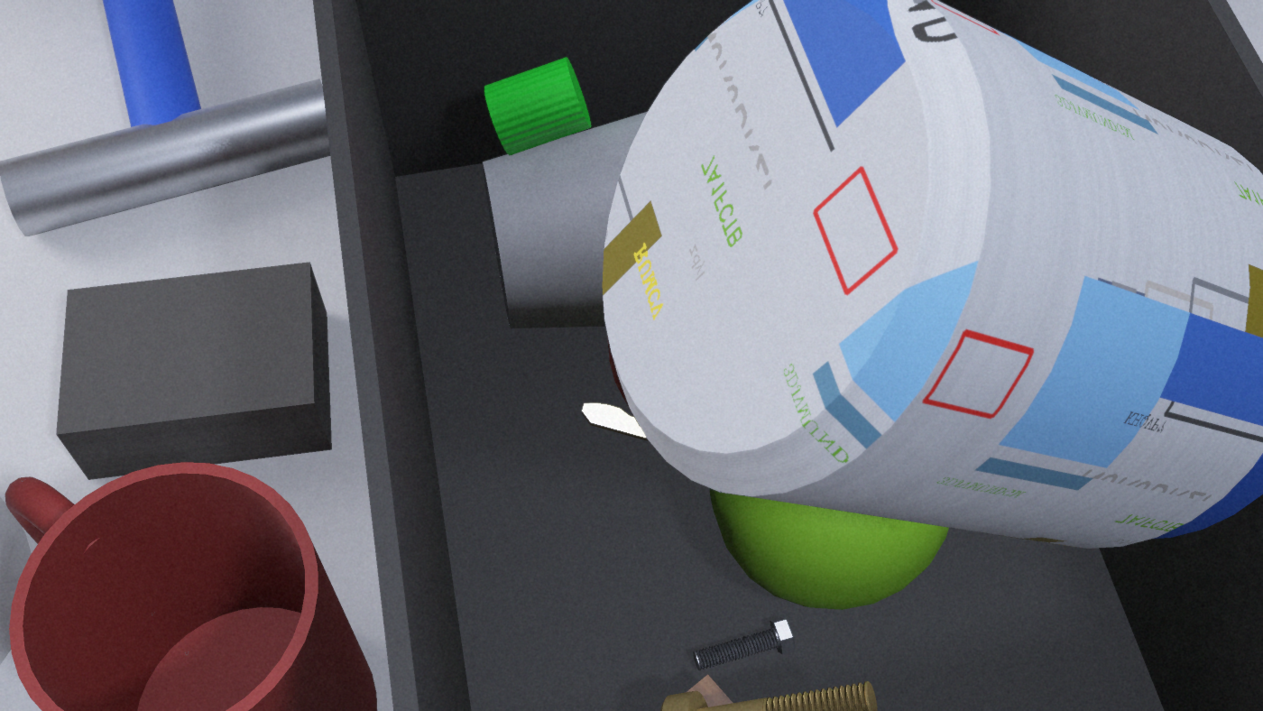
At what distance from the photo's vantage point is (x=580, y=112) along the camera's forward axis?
16.72 inches

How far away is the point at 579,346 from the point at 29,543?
18.0 centimetres

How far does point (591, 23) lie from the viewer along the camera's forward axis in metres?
0.464

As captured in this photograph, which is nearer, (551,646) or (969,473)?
(969,473)

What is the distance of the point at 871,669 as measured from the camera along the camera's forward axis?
1.356 feet

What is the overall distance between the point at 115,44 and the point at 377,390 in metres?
0.309

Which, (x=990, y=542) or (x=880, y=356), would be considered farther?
(x=990, y=542)

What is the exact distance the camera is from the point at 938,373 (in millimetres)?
203

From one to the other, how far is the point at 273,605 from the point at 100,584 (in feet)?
0.210

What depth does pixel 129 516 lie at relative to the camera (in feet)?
1.176

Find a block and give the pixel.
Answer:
(195, 370)

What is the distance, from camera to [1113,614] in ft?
1.385

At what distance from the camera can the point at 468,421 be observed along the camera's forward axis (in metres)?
0.456

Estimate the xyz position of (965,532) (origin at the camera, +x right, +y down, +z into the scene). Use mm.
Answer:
(101, 54, 436)

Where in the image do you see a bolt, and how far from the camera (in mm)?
[748,645], 410 mm

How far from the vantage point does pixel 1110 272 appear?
218mm

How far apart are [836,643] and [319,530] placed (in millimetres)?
159

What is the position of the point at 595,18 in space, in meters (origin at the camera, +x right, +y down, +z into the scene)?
(-0.011, -0.108, 0.463)

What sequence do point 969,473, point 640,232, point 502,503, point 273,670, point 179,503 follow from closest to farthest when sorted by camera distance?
point 969,473 < point 640,232 < point 273,670 < point 179,503 < point 502,503
